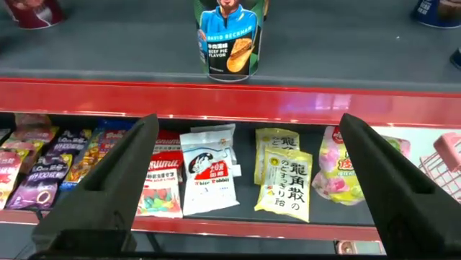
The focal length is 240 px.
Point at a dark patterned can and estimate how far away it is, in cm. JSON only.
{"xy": [227, 36], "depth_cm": 21.7}
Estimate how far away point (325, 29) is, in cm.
34.4
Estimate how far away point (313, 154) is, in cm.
68.6
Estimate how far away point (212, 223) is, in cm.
58.2
